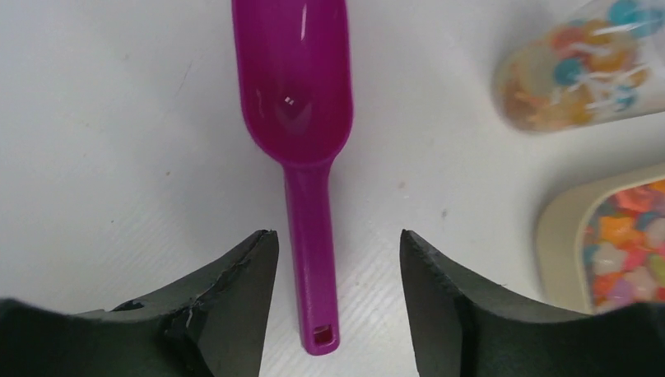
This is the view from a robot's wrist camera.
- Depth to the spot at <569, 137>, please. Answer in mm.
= 246
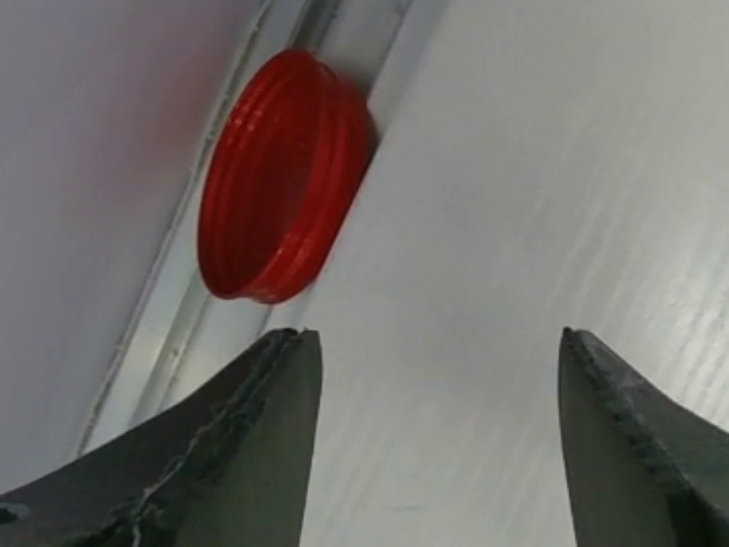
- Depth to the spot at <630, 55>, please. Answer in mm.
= 183
